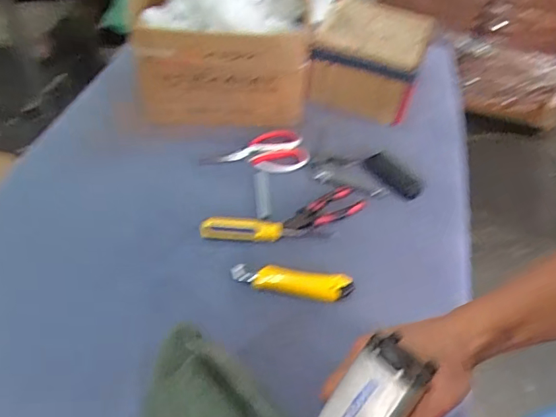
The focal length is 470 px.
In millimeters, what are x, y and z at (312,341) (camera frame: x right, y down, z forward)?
(46, 180, 630)

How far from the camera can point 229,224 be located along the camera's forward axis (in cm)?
70.8

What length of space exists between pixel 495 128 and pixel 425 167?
3.454 feet

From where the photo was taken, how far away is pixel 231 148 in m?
0.844

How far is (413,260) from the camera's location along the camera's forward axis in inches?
29.22

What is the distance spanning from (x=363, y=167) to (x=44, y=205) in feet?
1.706

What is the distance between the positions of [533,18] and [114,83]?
1631mm

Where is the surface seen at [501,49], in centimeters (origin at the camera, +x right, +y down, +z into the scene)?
(85.4, -60.8, 180.0)

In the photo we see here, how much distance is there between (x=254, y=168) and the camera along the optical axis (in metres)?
0.823

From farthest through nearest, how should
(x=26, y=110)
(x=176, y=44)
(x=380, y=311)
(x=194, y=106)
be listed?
(x=26, y=110) → (x=194, y=106) → (x=176, y=44) → (x=380, y=311)

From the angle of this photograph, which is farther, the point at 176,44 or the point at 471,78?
the point at 471,78

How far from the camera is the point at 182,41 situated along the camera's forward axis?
731 millimetres

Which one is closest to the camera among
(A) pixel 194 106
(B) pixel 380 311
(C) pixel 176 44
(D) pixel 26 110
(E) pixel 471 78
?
(B) pixel 380 311

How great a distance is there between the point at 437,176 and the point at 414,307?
48.1 cm

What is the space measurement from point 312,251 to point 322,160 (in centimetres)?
19.7

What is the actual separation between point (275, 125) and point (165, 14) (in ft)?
0.896

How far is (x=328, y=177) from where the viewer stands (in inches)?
31.81

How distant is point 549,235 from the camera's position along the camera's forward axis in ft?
6.095

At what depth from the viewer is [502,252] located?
1714mm

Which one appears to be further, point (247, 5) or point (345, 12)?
point (345, 12)

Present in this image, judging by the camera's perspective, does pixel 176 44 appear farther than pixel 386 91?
No

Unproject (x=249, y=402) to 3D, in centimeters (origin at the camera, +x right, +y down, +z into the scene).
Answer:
(-2.3, 15.7, 37.3)

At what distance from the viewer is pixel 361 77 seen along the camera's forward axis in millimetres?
857
